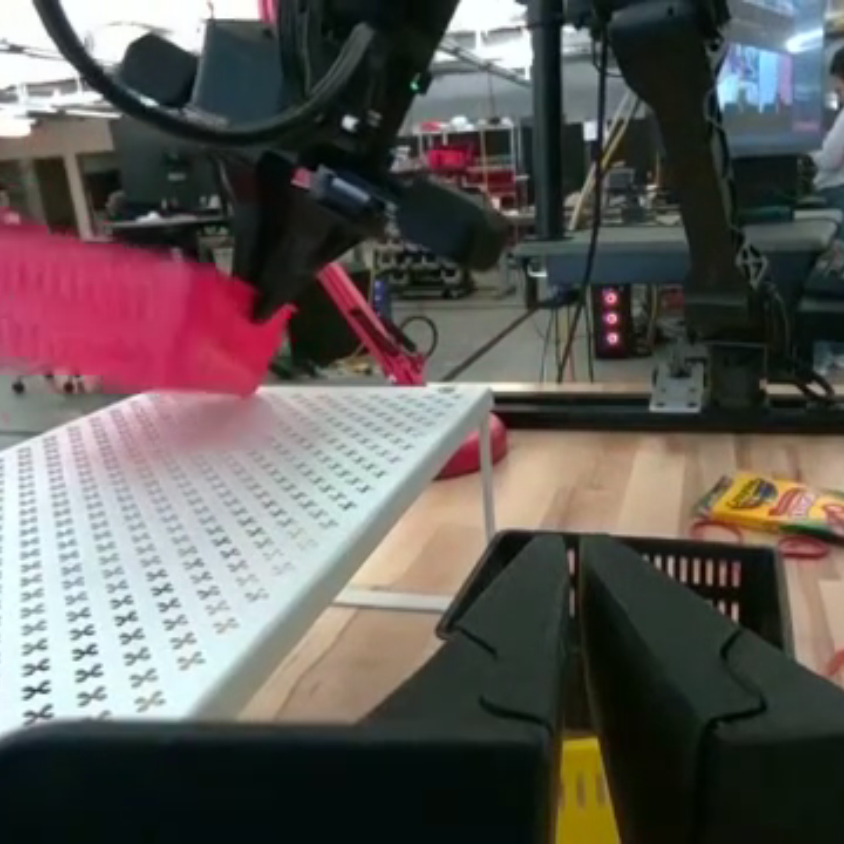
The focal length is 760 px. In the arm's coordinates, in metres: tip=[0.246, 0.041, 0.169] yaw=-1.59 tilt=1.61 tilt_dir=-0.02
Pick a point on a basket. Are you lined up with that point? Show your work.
Basket: at (125, 315)
Going straight down, the gripper lands: below the image
Gap right in the image ≈ -0.178 m
Gap up in the image ≈ 0.231 m
Image right, in the arm's axes = (cos(yaw), sin(yaw)) = (cos(-1.59), sin(-1.59)) = (-0.019, -1.000)
Image up, in the arm's axes = (-sin(yaw), cos(yaw)) = (1.000, -0.019)
Move = gap right × image right + gap up × image up = -0.178 × (-0.019, -1.000) + 0.231 × (1.000, -0.019) = (0.234, 0.174) m
Goal = tip + move = (0.246, 0.041) + (0.234, 0.174) = (0.480, 0.215) m
Distance to move = √(0.234² + 0.174²) = 0.292 m
Lined up (within 0.02 m)? 0.292 ≥ 0.02, so no
